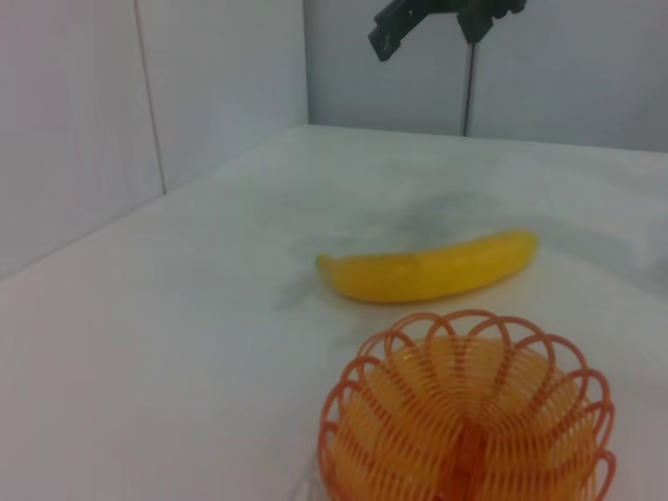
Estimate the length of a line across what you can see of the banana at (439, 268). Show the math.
Actual span ≈ 17.1 cm
Edges: (328, 283), (533, 257)
Span in pixels = √((533 - 328)² + (283 - 257)²) = 207 px
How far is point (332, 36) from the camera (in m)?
0.947
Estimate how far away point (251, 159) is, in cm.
83.0
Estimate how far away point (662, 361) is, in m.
0.406
